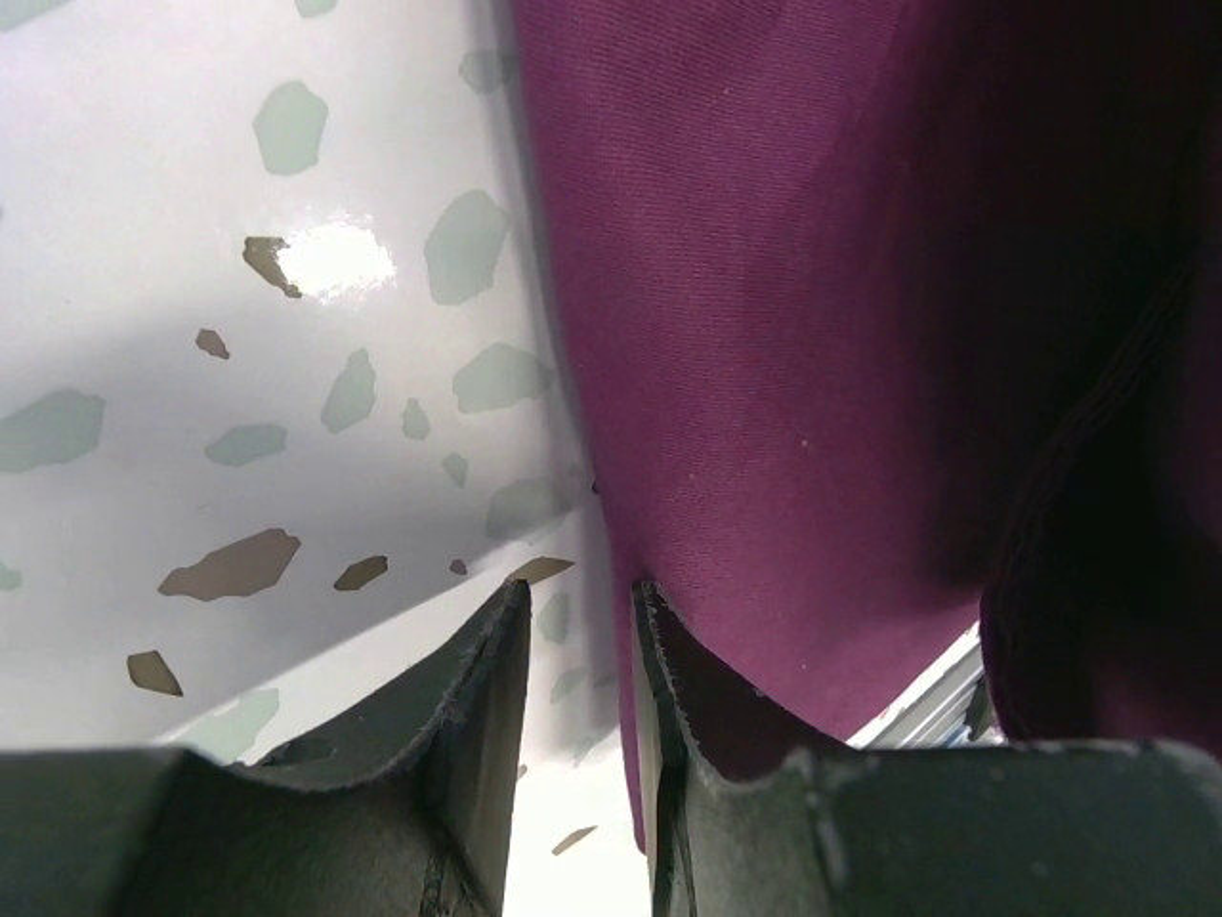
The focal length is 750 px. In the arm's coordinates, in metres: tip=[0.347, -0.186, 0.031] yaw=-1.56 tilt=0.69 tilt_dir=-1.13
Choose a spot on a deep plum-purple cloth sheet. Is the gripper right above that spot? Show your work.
Deep plum-purple cloth sheet: at (881, 272)
Spot straight below the gripper: (529, 537)
Error right in the image ≈ 0.085 m
Error up in the image ≈ 0.047 m
Image right, in the arm's axes = (cos(yaw), sin(yaw)) = (cos(-1.56), sin(-1.56)) = (0.011, -1.000)
Image up, in the arm's axes = (-sin(yaw), cos(yaw)) = (1.000, 0.011)
Move = error right · image right + error up · image up = 0.085 · (0.011, -1.000) + 0.047 · (1.000, 0.011) = (0.048, -0.084) m
Target = tip + move = (0.347, -0.186) + (0.048, -0.084) = (0.395, -0.270) m
Distance to move = √(0.048² + (-0.084)²) = 0.097 m
Lined up (within 0.02 m)? 0.097 ≥ 0.02, so no
